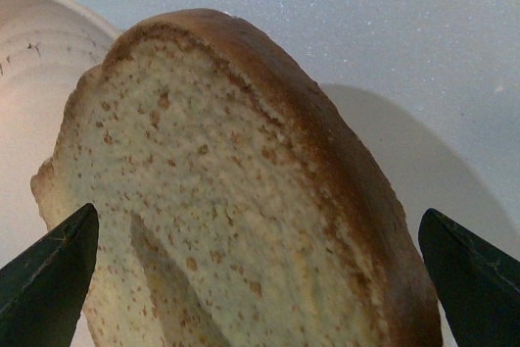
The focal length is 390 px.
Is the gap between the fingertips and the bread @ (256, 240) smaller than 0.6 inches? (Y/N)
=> N
